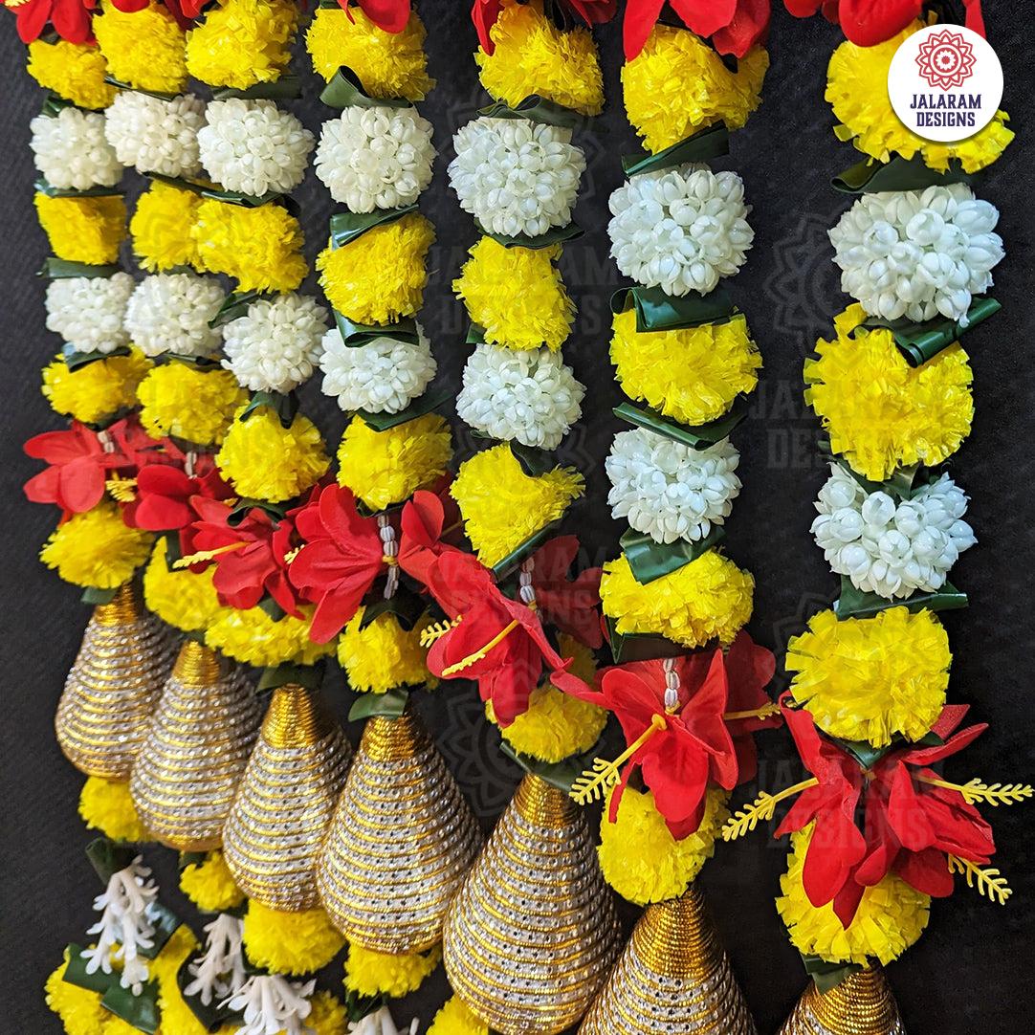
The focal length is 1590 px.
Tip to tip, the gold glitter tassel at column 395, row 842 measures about 10 cm.
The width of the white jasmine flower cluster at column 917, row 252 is 5 cm.
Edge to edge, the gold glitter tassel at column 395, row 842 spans 6 cm.
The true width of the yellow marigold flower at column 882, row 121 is 6 cm.
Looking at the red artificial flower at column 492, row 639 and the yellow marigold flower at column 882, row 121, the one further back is the red artificial flower.
